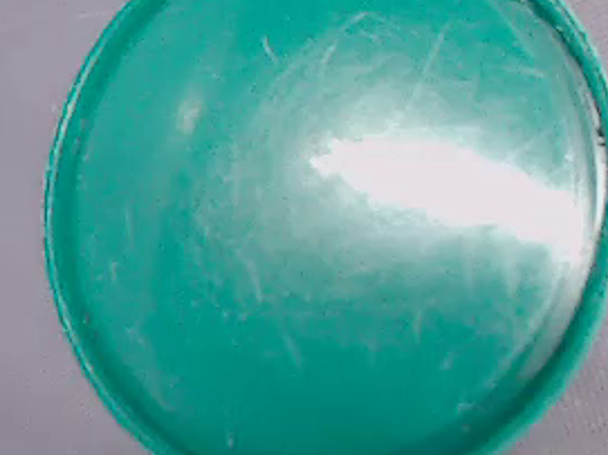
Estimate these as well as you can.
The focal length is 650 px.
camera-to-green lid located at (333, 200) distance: 80 mm
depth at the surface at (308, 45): 83 mm
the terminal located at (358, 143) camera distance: not in this picture
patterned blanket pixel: not in this picture
